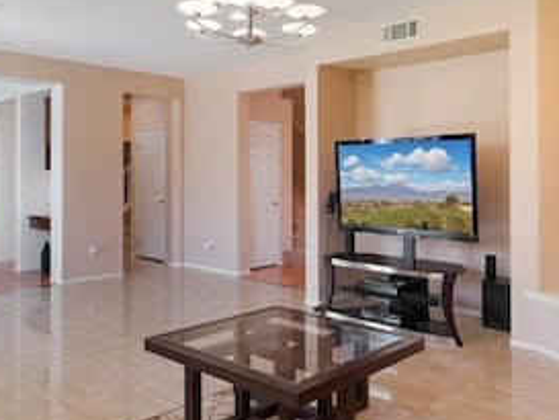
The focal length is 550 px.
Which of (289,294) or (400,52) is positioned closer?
(400,52)

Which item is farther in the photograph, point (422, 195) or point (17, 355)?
point (422, 195)

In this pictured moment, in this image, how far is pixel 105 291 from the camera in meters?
5.67

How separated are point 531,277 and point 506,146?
1.21 metres

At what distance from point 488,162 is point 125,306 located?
3469 mm

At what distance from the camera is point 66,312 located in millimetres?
4817

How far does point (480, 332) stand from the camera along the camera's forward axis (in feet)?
14.6

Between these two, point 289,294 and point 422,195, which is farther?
point 289,294

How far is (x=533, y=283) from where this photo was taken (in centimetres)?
403

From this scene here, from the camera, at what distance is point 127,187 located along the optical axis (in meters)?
8.61

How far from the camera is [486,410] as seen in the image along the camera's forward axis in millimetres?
3072

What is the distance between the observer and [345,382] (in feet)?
7.53

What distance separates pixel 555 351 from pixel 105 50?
4754 mm

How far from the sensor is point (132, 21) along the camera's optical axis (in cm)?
450

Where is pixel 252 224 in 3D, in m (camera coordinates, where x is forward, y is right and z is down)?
(7.18, -0.38, 0.16)

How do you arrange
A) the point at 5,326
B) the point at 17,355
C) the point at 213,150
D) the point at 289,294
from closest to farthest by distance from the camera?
the point at 17,355 < the point at 5,326 < the point at 289,294 < the point at 213,150

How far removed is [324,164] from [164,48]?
202cm

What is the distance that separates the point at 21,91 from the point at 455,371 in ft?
18.9

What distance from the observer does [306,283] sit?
5.77 metres

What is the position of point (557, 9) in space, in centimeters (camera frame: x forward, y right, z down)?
(392, 191, -141)

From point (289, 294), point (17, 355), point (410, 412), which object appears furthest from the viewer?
point (289, 294)

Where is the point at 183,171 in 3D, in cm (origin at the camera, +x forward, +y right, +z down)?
(731, -132, -55)

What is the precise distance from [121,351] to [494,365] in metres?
2.46
